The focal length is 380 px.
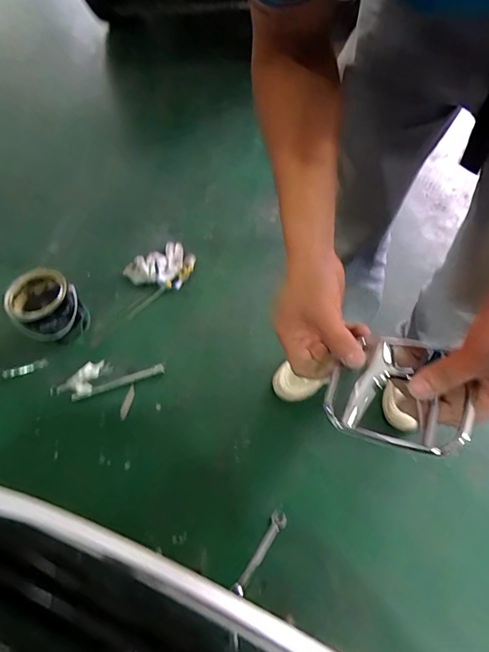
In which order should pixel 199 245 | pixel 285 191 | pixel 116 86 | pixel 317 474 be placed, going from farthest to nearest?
pixel 116 86
pixel 199 245
pixel 317 474
pixel 285 191

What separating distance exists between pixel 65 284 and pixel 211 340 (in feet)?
1.370

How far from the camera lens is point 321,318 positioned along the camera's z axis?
0.355m

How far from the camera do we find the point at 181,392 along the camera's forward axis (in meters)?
1.011

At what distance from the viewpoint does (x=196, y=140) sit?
1.511m

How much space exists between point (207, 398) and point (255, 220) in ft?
1.953

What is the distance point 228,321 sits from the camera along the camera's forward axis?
42.76 inches

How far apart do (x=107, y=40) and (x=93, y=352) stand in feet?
6.366

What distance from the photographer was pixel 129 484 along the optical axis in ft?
2.981

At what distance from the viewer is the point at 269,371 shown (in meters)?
1.090

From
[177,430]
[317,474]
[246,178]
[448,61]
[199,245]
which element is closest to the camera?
[448,61]

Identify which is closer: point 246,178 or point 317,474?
point 317,474

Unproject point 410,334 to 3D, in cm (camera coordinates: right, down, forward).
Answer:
(37.0, 1.8, 84.3)

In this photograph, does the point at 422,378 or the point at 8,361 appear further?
the point at 8,361

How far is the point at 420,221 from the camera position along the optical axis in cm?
126.3

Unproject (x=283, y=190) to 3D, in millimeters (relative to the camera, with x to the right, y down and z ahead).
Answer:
(39, -137, 380)

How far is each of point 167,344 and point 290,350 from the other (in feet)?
2.272

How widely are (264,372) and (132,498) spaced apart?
0.467 meters

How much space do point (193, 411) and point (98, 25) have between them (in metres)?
2.179

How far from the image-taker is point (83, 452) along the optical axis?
91.7 centimetres

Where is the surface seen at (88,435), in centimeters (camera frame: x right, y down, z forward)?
(-38.8, 27.2, 94.1)

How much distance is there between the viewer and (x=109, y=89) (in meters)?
2.048

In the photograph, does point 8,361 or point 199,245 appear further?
point 199,245
